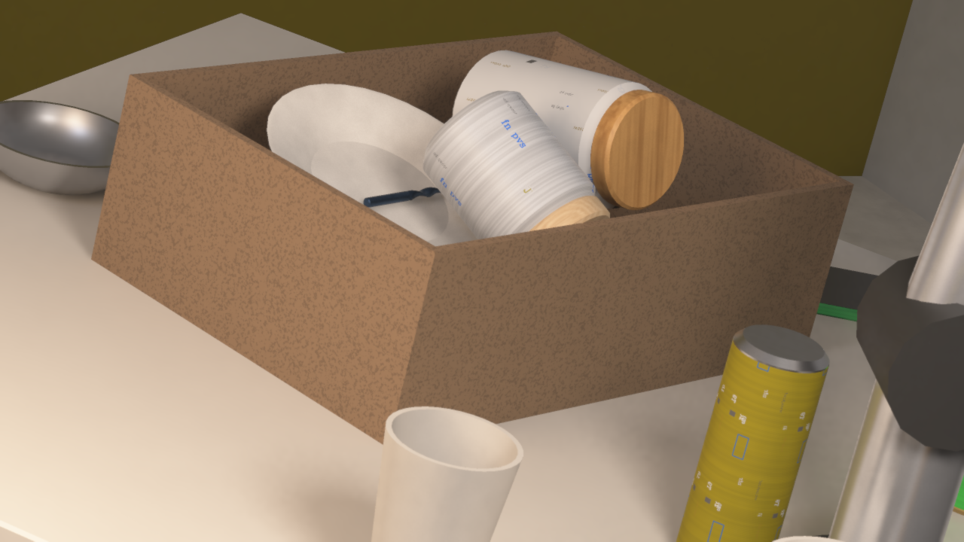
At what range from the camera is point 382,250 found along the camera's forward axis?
1.980 metres

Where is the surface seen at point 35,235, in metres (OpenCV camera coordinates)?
(-0.270, -0.022, 2.163)

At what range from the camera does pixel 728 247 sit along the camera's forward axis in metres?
2.158

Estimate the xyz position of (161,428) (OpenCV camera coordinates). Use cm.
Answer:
(-17.5, 8.6, 195.0)

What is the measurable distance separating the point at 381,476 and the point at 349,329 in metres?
0.235

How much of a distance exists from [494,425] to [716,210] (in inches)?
14.49

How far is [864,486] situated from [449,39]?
10.705 ft

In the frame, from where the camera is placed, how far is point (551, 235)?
6.638 ft

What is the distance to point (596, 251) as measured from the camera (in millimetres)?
2060

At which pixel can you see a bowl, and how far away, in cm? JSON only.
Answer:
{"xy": [56, 146], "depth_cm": 228.5}

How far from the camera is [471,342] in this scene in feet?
6.598

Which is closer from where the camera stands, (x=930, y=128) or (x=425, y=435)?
(x=425, y=435)

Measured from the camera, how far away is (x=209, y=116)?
6.794ft

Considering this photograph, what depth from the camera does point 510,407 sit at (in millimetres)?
2065

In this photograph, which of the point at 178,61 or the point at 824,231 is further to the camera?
the point at 178,61

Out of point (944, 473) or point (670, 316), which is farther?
point (670, 316)

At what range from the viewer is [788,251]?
2.207 m

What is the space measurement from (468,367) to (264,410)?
4.61 inches
